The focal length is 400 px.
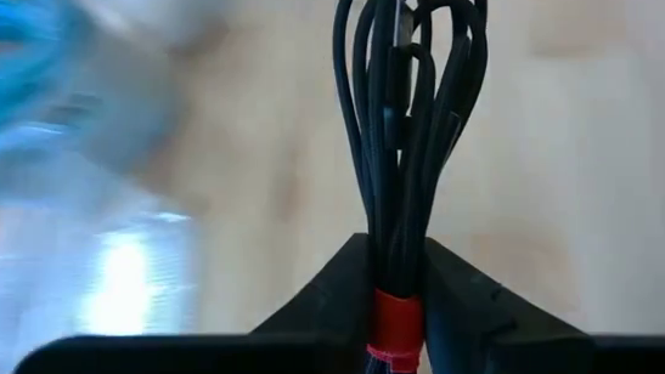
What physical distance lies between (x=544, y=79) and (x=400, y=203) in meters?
0.151

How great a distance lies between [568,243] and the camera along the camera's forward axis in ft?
0.546

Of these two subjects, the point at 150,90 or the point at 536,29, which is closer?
the point at 536,29

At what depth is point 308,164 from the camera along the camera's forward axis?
0.237 metres

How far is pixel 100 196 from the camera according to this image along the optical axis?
0.302 metres

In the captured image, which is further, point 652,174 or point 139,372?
point 652,174

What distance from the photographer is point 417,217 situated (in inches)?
3.65

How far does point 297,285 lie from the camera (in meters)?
0.212

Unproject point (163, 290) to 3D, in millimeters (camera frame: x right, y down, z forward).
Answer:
(-103, 63, 246)

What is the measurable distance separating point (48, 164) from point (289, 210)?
0.164m

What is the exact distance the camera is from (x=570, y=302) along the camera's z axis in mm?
158

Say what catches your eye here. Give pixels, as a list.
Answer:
- red tie (395,322)

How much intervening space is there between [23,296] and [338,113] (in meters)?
0.262

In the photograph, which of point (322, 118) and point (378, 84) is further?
point (322, 118)

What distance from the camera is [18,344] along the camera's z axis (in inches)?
11.00

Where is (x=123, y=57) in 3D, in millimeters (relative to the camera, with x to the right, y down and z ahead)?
(-142, -88, 275)

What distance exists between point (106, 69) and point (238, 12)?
11.3cm

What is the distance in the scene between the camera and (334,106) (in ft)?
0.803
